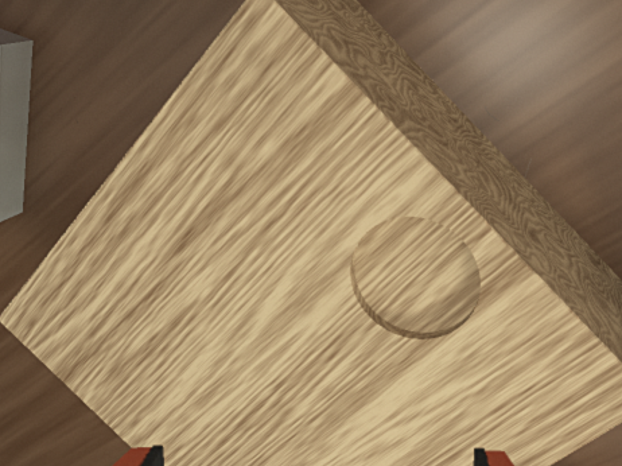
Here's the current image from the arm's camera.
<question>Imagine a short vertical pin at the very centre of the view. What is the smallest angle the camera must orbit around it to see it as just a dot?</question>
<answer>30°</answer>
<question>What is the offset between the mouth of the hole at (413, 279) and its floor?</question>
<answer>0.4 centimetres</answer>
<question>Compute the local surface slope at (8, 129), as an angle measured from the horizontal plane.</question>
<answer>90°</answer>
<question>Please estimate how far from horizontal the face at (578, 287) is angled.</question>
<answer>90°</answer>
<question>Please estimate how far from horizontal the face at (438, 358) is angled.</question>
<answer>0°</answer>
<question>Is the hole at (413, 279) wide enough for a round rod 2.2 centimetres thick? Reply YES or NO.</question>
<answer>YES</answer>
